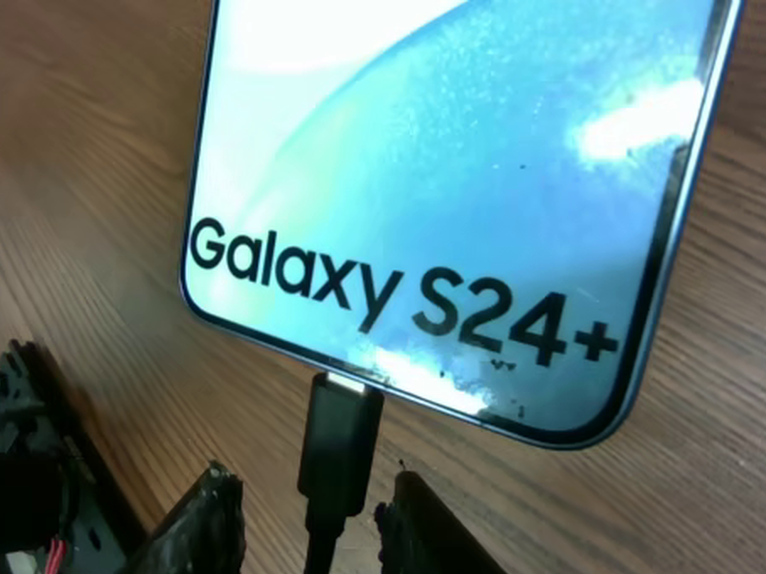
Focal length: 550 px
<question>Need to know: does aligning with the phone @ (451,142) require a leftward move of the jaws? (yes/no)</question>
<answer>no</answer>
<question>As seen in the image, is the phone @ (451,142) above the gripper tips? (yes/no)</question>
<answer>yes</answer>
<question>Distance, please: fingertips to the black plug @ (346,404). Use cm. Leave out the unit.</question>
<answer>2.0</answer>
